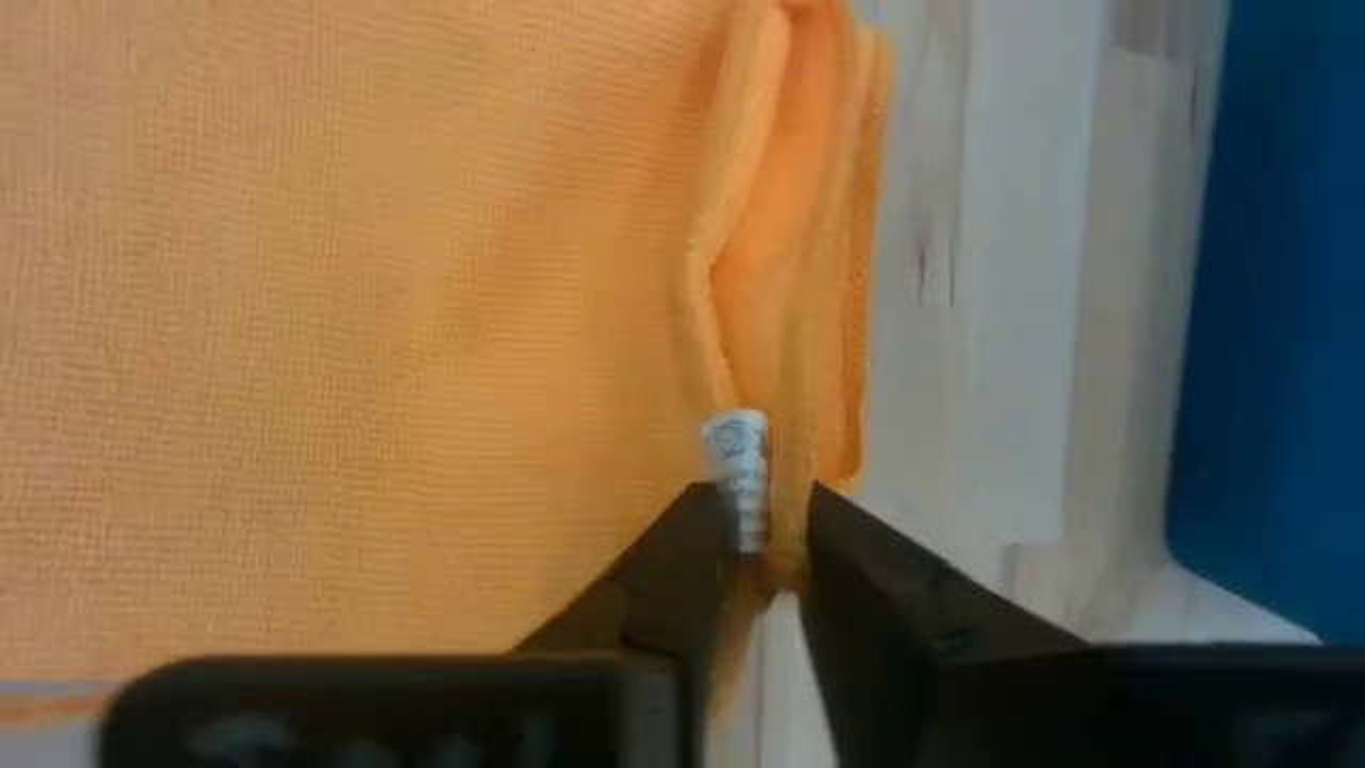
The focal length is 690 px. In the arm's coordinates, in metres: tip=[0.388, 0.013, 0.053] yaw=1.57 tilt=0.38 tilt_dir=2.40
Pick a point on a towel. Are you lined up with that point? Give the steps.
Towel: at (387, 280)
Going straight down, the gripper lands at: (749, 505)
Error right in the image: about -0.060 m
Error up in the image: about 0.038 m
Image right, in the arm's axes = (cos(yaw), sin(yaw)) = (cos(1.57), sin(1.57)) = (0.001, 1.000)
Image up, in the arm's axes = (-sin(yaw), cos(yaw)) = (-1.000, 0.001)
Move = error right * image right + error up * image up = -0.060 * (0.001, 1.000) + 0.038 * (-1.000, 0.001) = (-0.038, -0.060) m
Goal = tip + move = (0.388, 0.013) + (-0.038, -0.060) = (0.350, -0.047) m
Length of the move = sqrt((-0.038)^2 + (-0.060)^2) = 0.071 m
Lined up (within 0.02 m)? 0.071 >= 0.02, so no
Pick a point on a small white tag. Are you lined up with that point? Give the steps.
Small white tag: at (741, 474)
Going straight down, the gripper lands at: (749, 505)
Error right in the image: about -0.003 m
Error up in the image: about 0.006 m
Image right, in the arm's axes = (cos(yaw), sin(yaw)) = (cos(1.57), sin(1.57)) = (0.001, 1.000)
Image up, in the arm's axes = (-sin(yaw), cos(yaw)) = (-1.000, 0.001)
Move = error right * image right + error up * image up = -0.003 * (0.001, 1.000) + 0.006 * (-1.000, 0.001) = (-0.006, -0.003) m
Goal = tip + move = (0.388, 0.013) + (-0.006, -0.003) = (0.382, 0.010) m
Length of the move = sqrt((-0.006)^2 + (-0.003)^2) = 0.007 m
Lined up (within 0.02 m)? 0.007 < 0.02, so yes
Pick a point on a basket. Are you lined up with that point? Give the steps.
Basket: at (1280, 301)
Going straight down, the gripper lands at: (749, 505)
Error right in the image: about 0.174 m
Error up in the image: about 0.036 m
Image right, in the arm's axes = (cos(yaw), sin(yaw)) = (cos(1.57), sin(1.57)) = (0.001, 1.000)
Image up, in the arm's axes = (-sin(yaw), cos(yaw)) = (-1.000, 0.001)
Move = error right * image right + error up * image up = 0.174 * (0.001, 1.000) + 0.036 * (-1.000, 0.001) = (-0.036, 0.174) m
Goal = tip + move = (0.388, 0.013) + (-0.036, 0.174) = (0.352, 0.187) m
Length of the move = sqrt((-0.036)^2 + 0.174^2) = 0.178 m
Lined up (within 0.02 m)? 0.178 >= 0.02, so no
